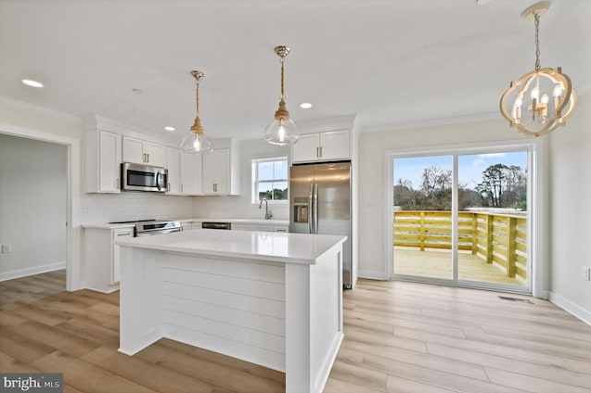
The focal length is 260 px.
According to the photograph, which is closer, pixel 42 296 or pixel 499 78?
pixel 499 78

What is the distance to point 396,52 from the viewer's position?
2020 mm

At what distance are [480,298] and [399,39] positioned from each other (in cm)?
313

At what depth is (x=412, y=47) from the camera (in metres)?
1.96

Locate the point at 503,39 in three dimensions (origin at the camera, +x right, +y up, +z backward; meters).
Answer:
(1.48, 1.12, -1.85)

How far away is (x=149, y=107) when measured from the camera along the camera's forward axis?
3169 mm

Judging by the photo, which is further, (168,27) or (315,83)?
(315,83)

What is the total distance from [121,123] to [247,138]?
192 centimetres

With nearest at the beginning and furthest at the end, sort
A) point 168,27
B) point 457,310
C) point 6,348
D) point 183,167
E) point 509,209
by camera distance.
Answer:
point 168,27 < point 6,348 < point 457,310 < point 509,209 < point 183,167

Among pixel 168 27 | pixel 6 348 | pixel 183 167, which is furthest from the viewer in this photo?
pixel 183 167

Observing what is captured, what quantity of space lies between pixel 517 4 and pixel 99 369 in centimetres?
361

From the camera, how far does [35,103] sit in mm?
3037

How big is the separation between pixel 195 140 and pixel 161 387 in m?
1.83

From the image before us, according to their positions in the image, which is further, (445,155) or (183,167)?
(183,167)

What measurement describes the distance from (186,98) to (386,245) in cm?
336

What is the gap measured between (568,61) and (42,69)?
4469 millimetres

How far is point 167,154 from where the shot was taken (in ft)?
15.0

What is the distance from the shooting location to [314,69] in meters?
2.27

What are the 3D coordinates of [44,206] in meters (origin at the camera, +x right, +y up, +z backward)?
(-4.24, -0.16, -4.41)

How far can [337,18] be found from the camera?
1645mm

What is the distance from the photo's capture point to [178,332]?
2213mm

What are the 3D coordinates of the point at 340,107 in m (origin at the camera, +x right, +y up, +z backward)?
(0.56, 1.10, -3.18)

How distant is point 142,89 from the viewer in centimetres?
267
